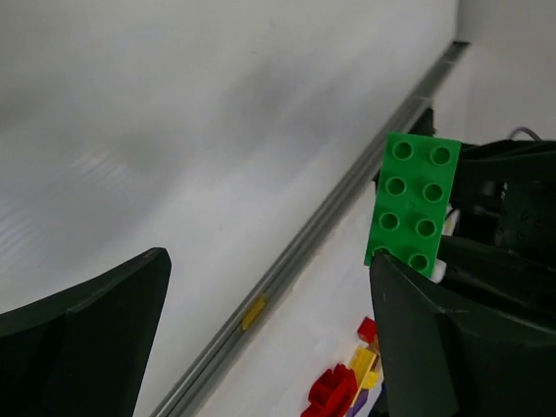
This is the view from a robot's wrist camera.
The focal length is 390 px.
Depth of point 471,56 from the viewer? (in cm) Around 69.1 cm.
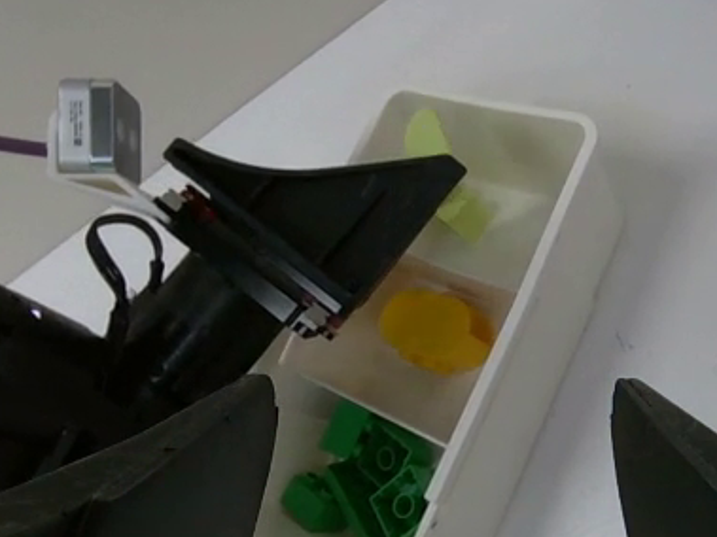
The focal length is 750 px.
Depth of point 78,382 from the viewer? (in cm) Around 29.8 cm.
